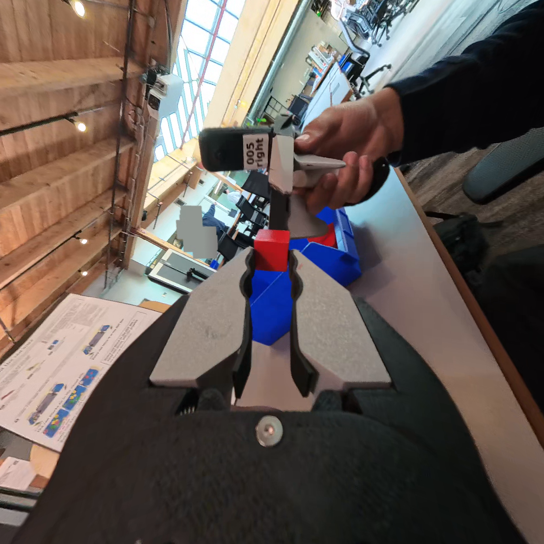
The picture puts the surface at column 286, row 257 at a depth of 134 millimeters.
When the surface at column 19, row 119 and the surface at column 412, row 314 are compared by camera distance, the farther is the surface at column 19, row 119.
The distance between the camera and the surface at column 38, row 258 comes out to 3616 millimeters.
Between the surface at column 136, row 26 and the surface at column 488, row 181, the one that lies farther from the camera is the surface at column 136, row 26.
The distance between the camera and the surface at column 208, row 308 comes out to 88 millimeters.
